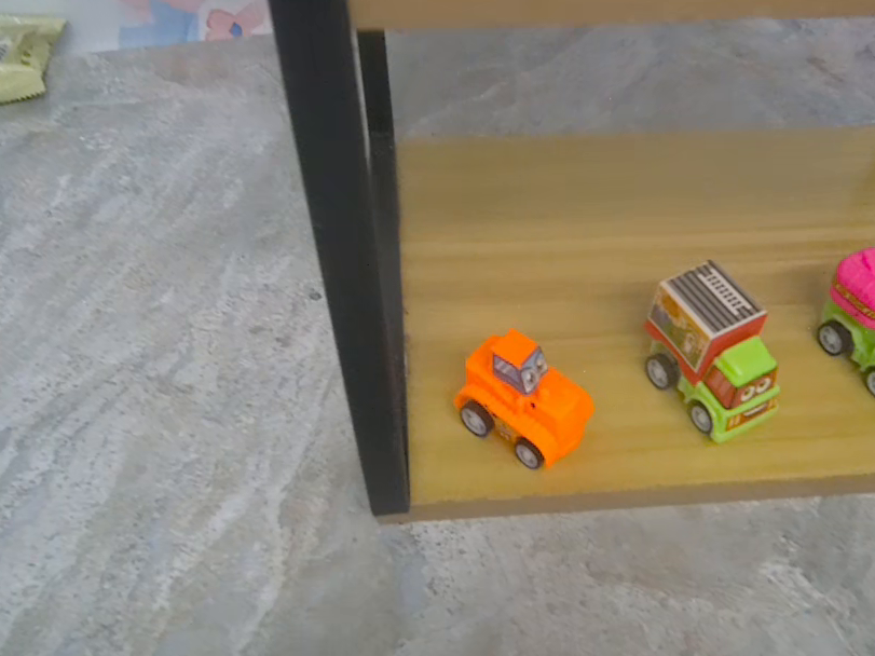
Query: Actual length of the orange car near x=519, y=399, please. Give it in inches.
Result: 1.8 inches
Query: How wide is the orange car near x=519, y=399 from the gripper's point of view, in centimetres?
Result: 3.2 centimetres
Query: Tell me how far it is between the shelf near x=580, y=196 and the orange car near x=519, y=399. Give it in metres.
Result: 0.138 metres
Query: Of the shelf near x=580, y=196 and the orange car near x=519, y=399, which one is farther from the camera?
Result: The shelf
